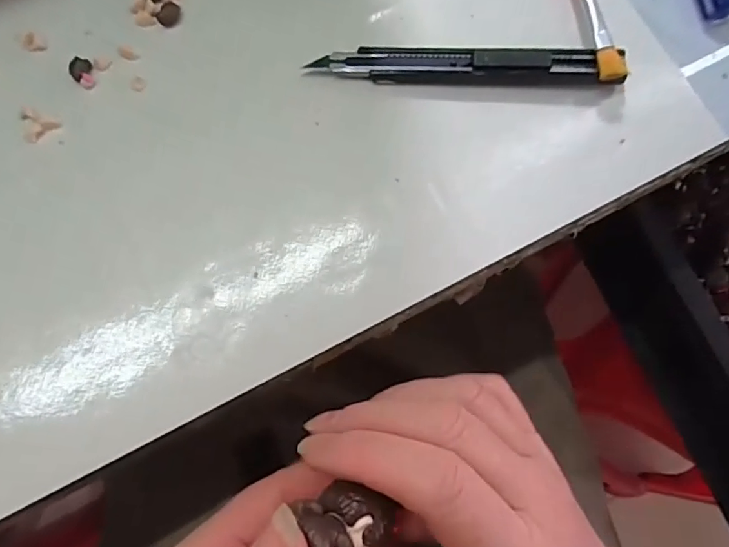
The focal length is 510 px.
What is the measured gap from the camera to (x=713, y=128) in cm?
23.8

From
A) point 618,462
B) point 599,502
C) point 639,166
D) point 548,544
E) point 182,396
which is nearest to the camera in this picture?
point 548,544

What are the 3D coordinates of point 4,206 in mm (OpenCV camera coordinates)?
(-155, -29, 221)

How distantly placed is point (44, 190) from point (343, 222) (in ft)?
0.431

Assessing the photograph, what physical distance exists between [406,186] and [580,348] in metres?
0.455

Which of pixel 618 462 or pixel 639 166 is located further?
pixel 618 462

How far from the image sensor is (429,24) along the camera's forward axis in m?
0.251

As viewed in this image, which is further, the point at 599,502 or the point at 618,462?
the point at 618,462

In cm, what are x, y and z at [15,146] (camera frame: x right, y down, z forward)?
(-15.3, -5.6, 22.5)

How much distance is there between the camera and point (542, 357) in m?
0.453

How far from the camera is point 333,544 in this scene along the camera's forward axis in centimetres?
14.9

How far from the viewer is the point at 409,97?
0.239 m

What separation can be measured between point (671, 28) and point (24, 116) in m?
0.304

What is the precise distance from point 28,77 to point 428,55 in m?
0.183

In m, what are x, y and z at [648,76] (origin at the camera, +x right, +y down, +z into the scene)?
(0.134, -0.093, 0.241)

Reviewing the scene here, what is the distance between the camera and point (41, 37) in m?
0.236

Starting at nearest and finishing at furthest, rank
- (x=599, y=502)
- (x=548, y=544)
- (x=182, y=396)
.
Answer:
(x=548, y=544) < (x=182, y=396) < (x=599, y=502)

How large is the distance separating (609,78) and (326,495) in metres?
0.209

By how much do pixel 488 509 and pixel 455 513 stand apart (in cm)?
1.3

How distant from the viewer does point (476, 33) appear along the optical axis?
9.70 inches

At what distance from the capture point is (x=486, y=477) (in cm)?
16.3

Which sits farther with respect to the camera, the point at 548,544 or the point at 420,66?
the point at 420,66

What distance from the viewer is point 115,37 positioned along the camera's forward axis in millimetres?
240
